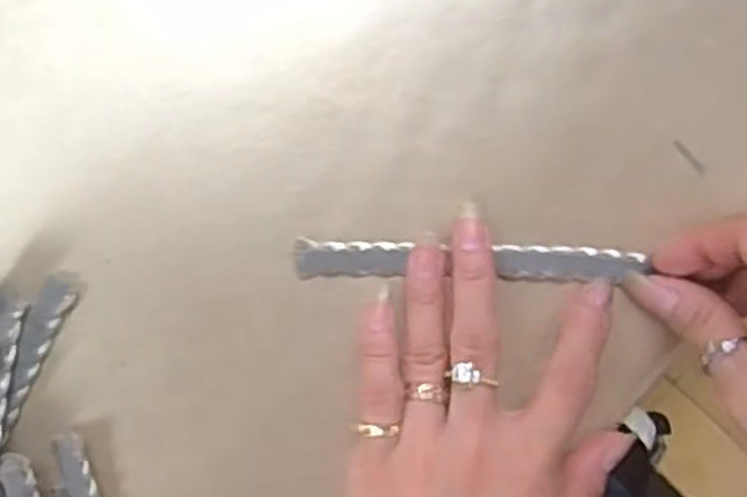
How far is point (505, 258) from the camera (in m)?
0.317
